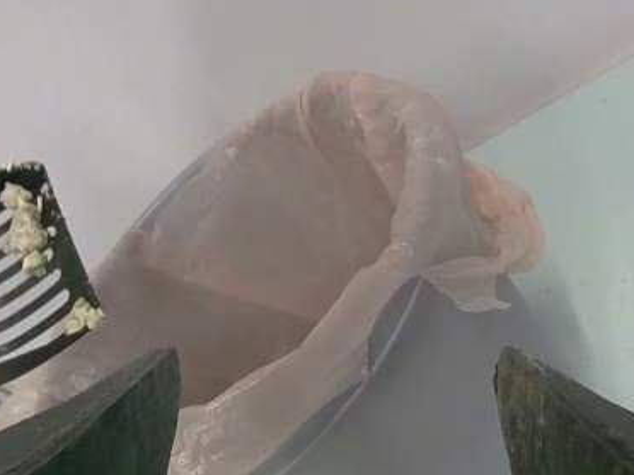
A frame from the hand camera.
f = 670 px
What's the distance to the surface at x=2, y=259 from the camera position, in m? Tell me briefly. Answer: Along the camera's viewing axis, the surface at x=2, y=259 is 0.294m out.
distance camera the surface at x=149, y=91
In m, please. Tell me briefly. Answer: In this image, the depth of the surface at x=149, y=91 is roughly 0.693m.
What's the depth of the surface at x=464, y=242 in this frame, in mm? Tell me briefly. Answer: From the lens, the surface at x=464, y=242 is about 240mm away.
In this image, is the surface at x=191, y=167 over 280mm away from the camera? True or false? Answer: true
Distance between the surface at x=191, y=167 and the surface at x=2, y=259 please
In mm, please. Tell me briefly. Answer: Straight-line distance, the surface at x=191, y=167 to the surface at x=2, y=259: 133mm.
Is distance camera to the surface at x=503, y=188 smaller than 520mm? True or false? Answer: true
